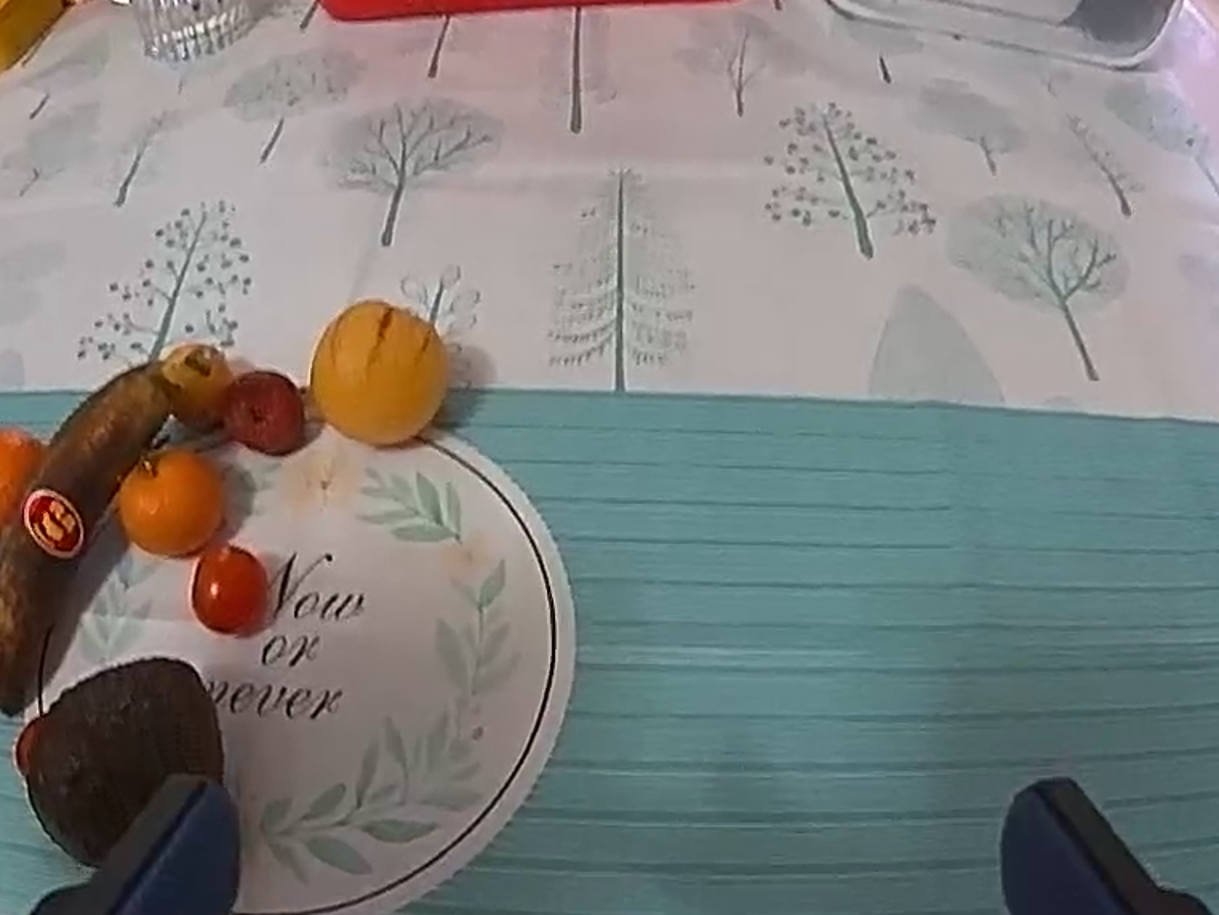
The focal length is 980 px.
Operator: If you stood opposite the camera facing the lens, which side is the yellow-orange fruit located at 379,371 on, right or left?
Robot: right
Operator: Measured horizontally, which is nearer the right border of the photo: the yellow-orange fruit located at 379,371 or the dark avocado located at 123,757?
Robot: the yellow-orange fruit
